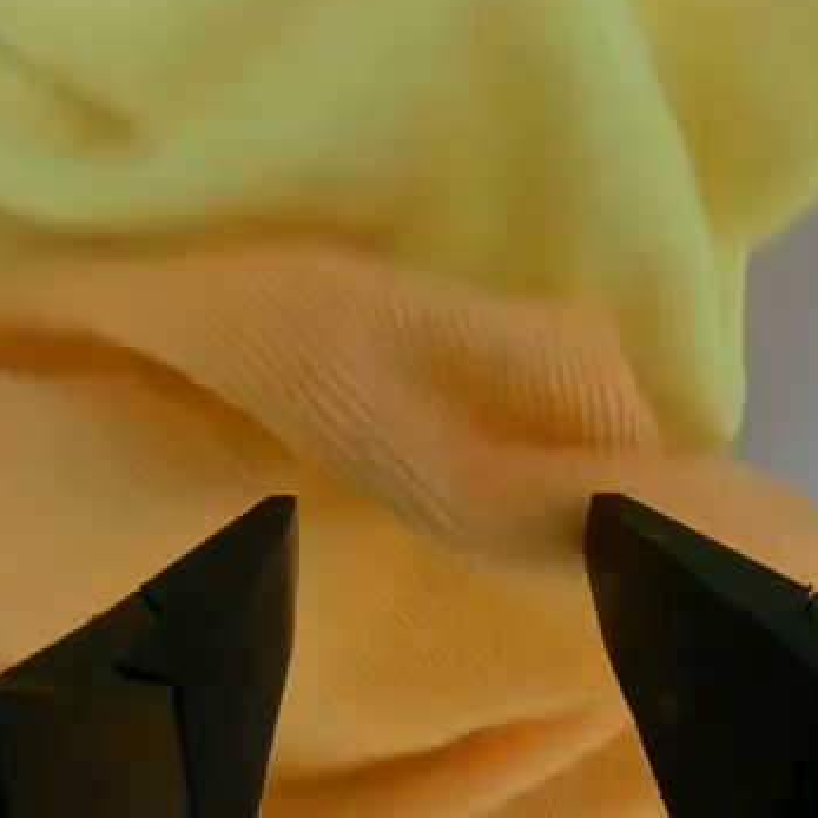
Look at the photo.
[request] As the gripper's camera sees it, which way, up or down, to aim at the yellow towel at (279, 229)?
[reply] Up, toward the yellow towel.
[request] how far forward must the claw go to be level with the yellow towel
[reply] About 0.03 m along the axis.
